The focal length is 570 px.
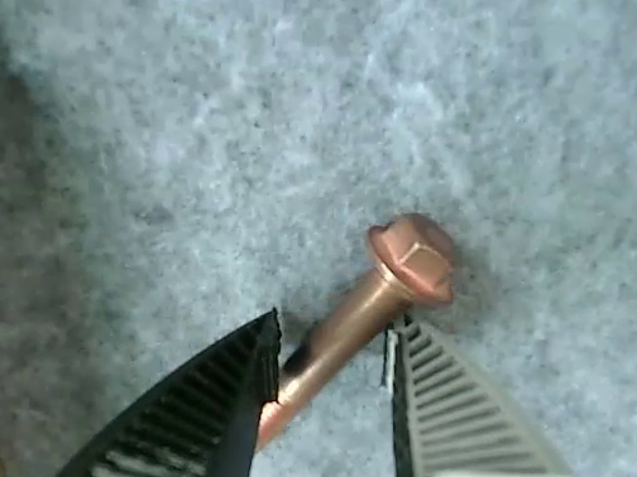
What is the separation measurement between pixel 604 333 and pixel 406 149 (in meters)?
0.061

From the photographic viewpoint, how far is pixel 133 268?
0.116 metres

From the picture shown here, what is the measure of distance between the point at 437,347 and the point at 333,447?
4.7 cm

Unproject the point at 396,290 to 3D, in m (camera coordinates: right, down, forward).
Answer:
(0.014, 0.010, 0.106)

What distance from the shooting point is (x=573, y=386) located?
130 millimetres

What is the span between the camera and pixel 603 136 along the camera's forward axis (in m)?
0.106

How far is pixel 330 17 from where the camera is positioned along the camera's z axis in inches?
3.80

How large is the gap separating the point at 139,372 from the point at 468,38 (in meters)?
0.096

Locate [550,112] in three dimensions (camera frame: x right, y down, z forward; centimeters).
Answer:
(4.2, -2.3, 10.4)

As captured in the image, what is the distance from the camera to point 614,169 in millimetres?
108

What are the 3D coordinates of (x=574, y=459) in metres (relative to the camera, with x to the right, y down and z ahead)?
(0.062, 0.053, 0.139)

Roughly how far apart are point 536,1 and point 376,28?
27 mm

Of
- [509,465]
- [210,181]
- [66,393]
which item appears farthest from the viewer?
[66,393]

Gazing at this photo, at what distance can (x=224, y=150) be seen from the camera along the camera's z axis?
0.106m

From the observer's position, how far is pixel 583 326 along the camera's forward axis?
4.84 inches

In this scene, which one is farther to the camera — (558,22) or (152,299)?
(152,299)

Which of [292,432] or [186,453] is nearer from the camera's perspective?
[186,453]

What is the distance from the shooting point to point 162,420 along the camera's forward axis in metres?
0.093

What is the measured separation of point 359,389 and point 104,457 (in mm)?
60

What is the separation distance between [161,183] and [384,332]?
0.055m

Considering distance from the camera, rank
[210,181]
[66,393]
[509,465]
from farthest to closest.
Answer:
[66,393] > [210,181] > [509,465]

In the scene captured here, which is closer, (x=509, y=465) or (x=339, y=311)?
(x=509, y=465)

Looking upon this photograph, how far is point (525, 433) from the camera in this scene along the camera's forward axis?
0.283 feet
